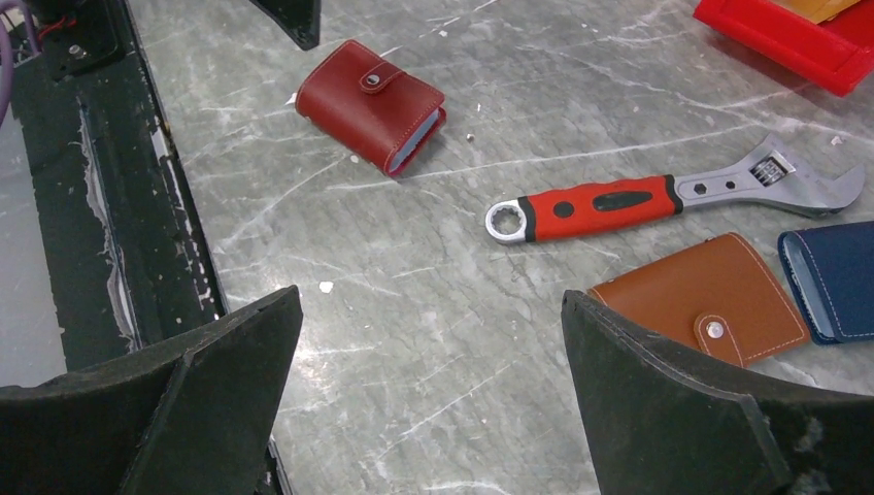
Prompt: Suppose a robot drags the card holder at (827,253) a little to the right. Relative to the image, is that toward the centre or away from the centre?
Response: away from the centre

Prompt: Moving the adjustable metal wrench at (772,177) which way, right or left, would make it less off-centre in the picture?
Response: left

